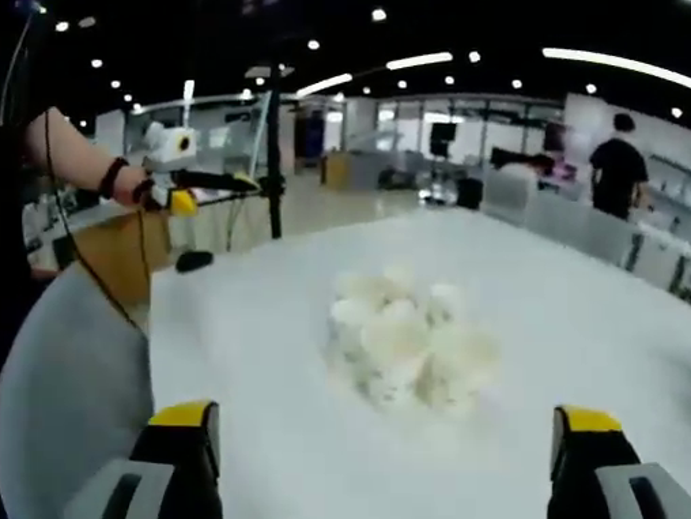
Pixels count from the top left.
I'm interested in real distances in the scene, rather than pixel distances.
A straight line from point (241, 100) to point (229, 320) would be 642.3 centimetres long.
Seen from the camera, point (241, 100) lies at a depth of 532.1 centimetres.
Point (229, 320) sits 43.2 centimetres from the camera.
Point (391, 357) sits 25.4 centimetres from the camera.
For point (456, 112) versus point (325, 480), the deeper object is point (456, 112).
